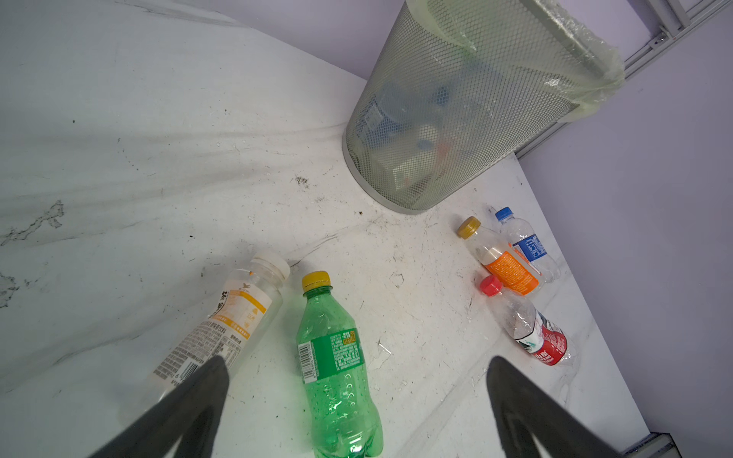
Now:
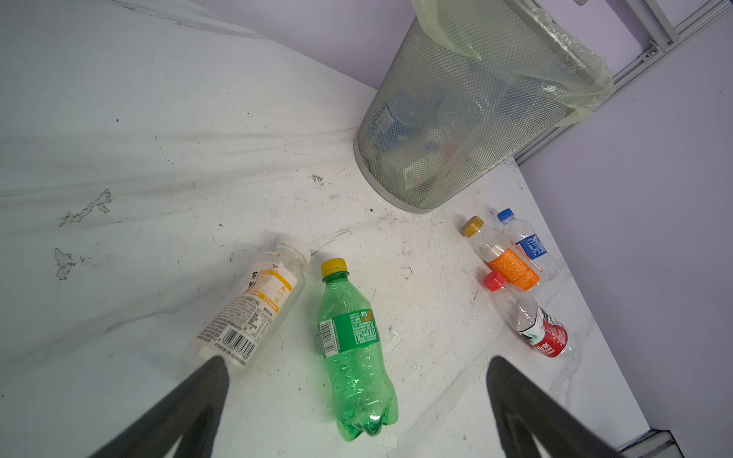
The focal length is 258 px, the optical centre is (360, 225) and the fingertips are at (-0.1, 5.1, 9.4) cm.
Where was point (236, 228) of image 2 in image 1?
[208, 239]
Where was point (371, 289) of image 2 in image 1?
[359, 300]
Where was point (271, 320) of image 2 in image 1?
[240, 348]
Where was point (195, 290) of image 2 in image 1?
[160, 311]
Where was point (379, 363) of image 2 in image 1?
[363, 388]
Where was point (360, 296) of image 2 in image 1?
[343, 313]
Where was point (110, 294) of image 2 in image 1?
[59, 320]
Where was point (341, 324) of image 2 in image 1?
[320, 347]
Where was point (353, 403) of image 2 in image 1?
[335, 433]
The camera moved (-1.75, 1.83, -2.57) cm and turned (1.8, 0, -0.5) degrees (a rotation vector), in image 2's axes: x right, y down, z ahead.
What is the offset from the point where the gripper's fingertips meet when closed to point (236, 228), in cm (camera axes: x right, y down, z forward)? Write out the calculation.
Match in image 1: (208, 239)
Lens distortion: small
With the camera's turn undone = (208, 239) rotated by (-1.8, 0, 0.5) degrees = (208, 246)
Shift in x = 208 - 236 = -28 px
Pixels from centre = 208 - 360 = -152 px
Depth = (focal length * move right - pixels from centre * move ahead) / shift = (258 * (-1.75) - (-152) * (-2.57)) / (-28) = (-451.5 - 390.64) / (-28) = -842.14 / (-28) = 30.1 cm
Right of the camera = (x - centre x) * depth / focal length = (236 - 360) * 30.1 / 258 = -14.5 cm
Down from the camera = (y - centre y) * depth / focal length = (228 - 225) * 30.1 / 258 = 0.4 cm
From the fingertips = (right, down, depth) - fingertips = (-14.5, 0.4, 30.1) - (-0.1, 5.1, 9.4) = (-14.4, -4.7, 20.7) cm
Between the fingers? no
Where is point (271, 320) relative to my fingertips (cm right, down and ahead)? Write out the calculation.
Match in image 1: (240, 348)
Lens distortion: small
With the camera's turn undone = (240, 348) rotated by (-1.8, 0, 0.5) degrees = (237, 357)
Shift in y = 357 - 320 = 37 px
Pixels from centre = 357 - 225 = 132 px
Depth = (focal length * move down - pixels from centre * move ahead) / shift = (258 * 1.83 - 132 * (-2.57)) / 37 = (472.14 - (-339.24)) / 37 = 811.38 / 37 = 21.9 cm
Right of the camera ~ -7.5 cm
Down from the camera ~ 7.6 cm
From the fingertips = (right, down, depth) - fingertips = (-7.5, 7.6, 21.9) - (-0.1, 5.1, 9.4) = (-7.4, 2.5, 12.5) cm
Between the fingers? no
